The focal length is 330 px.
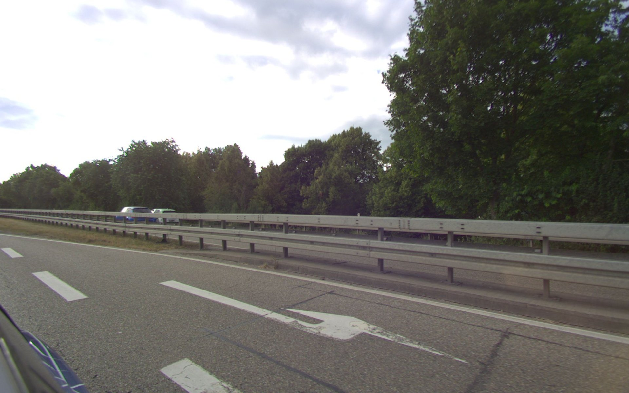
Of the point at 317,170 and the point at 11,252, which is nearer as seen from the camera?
the point at 11,252

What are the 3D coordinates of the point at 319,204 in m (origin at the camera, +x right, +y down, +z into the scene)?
(1.15, 0.99, 36.98)

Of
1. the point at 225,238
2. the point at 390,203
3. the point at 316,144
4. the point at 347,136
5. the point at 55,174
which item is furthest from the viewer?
the point at 55,174

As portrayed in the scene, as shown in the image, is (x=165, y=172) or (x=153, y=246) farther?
(x=165, y=172)

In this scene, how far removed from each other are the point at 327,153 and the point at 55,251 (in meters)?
36.0

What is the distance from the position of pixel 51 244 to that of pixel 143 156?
1086 inches

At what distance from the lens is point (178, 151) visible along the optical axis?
39386mm

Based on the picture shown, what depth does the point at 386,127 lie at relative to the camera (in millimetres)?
17241

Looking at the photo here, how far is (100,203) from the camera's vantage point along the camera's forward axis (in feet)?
174

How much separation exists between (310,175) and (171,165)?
17.6m

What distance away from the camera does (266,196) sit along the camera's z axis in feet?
136

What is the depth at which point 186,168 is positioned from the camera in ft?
152

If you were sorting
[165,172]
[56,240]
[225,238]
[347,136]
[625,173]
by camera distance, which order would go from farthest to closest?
1. [347,136]
2. [165,172]
3. [56,240]
4. [625,173]
5. [225,238]

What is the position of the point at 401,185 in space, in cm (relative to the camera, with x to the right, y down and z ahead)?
(848, -91, 3006)

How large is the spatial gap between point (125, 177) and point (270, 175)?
18.1 m

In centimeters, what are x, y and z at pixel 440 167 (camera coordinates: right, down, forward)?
(681, -142, 1698)

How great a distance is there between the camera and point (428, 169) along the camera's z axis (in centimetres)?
1823

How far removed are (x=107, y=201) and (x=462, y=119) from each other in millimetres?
53337

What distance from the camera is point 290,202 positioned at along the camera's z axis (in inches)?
1736

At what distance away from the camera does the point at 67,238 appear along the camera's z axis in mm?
14983

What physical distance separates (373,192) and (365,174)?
11.3m

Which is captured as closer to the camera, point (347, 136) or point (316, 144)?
point (347, 136)

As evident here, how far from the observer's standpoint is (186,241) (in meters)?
12.5
